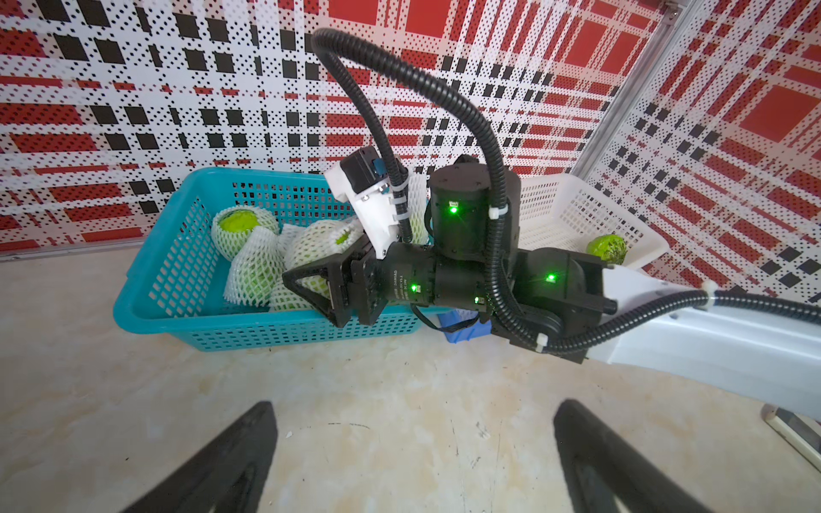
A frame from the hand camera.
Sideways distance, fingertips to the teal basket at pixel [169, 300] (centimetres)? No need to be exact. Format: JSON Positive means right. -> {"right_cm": -27}
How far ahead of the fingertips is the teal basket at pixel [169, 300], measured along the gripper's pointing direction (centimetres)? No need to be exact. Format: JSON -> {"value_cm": 20}
